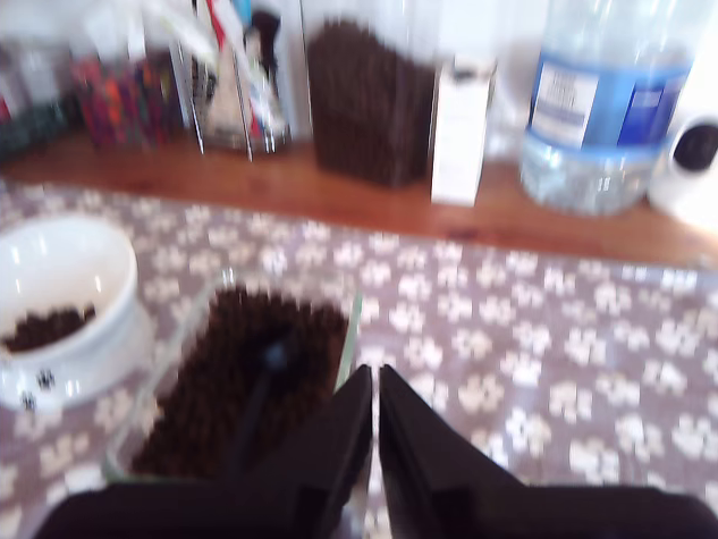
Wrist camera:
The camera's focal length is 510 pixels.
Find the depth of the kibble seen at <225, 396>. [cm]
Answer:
Roughly 32.1 centimeters.
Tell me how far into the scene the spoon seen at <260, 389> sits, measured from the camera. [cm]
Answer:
33.0 centimeters from the camera.
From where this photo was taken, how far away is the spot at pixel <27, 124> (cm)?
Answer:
Roughly 74.3 centimeters.
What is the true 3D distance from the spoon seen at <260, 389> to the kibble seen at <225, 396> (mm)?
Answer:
Roughly 22 millimeters in a straight line.
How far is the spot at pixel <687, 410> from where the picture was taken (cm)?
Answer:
Somewhere near 35.9 centimeters.
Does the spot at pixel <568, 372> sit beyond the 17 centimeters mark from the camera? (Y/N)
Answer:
Y
